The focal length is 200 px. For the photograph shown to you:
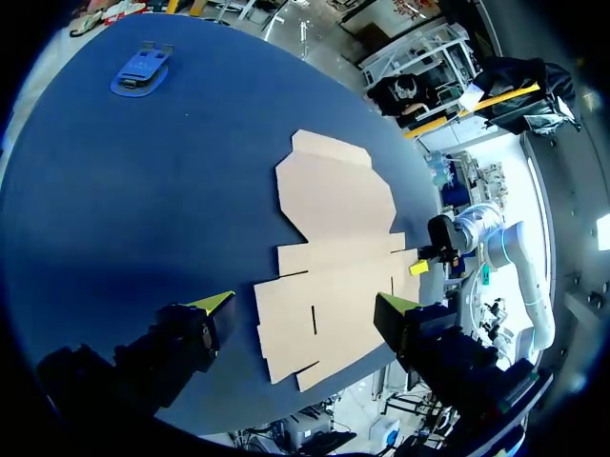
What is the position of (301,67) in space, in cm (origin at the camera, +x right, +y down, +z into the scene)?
(-1.1, -35.2, 35.2)

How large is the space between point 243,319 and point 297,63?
494 mm

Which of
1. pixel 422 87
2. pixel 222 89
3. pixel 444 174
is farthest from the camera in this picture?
pixel 444 174

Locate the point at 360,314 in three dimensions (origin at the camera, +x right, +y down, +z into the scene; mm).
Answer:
(92, 155, 308)

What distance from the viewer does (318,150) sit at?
1.043 ft

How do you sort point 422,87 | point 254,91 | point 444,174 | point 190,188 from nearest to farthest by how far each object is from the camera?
1. point 190,188
2. point 254,91
3. point 422,87
4. point 444,174

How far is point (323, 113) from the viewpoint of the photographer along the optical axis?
35.4cm

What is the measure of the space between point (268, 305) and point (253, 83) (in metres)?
0.331

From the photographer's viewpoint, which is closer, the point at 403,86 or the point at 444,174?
the point at 403,86

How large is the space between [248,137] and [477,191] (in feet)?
15.501

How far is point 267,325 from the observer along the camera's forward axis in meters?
0.209

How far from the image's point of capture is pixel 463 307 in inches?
38.32

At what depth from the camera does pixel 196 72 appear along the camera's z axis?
20.3 cm

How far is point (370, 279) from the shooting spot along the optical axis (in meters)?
0.340

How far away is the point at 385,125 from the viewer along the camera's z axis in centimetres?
54.1

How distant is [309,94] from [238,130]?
19.5cm

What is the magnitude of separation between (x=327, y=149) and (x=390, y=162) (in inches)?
9.66

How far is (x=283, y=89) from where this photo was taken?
0.302 meters

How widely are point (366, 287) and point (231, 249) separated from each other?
0.238m

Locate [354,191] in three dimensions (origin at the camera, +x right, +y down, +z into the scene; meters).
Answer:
(0.086, -0.057, 0.353)

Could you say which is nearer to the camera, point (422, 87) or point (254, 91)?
point (254, 91)

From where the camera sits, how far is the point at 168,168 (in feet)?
0.571
